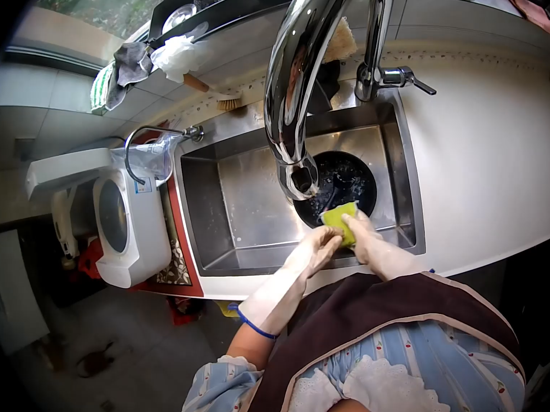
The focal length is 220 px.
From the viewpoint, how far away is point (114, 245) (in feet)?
2.078

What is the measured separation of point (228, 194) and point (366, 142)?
525mm

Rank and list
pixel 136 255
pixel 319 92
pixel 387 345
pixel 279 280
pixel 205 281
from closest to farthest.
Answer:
pixel 387 345, pixel 279 280, pixel 319 92, pixel 136 255, pixel 205 281

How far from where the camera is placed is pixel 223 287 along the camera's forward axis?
26.43 inches

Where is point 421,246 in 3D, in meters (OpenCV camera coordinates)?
(0.342, 0.098, 0.436)

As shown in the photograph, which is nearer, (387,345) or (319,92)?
(387,345)

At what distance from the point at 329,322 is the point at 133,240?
52.3cm

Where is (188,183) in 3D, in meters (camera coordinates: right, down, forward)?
(-0.267, -0.066, 0.642)

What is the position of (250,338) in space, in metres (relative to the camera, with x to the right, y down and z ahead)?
(-0.055, 0.251, 0.367)

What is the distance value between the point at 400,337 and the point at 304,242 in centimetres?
26.2

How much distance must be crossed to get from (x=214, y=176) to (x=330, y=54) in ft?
1.965

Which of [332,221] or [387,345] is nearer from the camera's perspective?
[387,345]

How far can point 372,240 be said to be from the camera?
1.317ft

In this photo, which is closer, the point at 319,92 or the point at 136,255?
the point at 319,92

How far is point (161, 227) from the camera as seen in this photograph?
61.5 centimetres

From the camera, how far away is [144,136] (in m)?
0.647

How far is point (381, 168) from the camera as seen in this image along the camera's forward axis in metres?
0.628

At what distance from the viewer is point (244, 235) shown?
0.825m

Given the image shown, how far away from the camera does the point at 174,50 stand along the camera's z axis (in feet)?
0.825

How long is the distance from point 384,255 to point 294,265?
177mm

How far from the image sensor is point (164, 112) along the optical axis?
1.890ft

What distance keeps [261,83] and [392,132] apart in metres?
0.420

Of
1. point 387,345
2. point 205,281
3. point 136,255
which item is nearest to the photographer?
point 387,345
